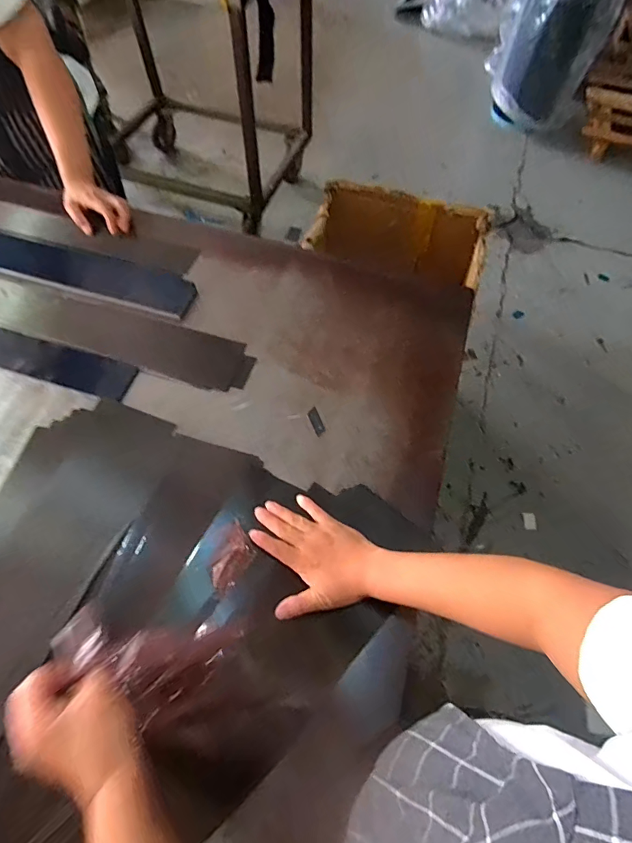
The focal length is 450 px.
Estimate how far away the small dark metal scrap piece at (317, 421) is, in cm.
66.0
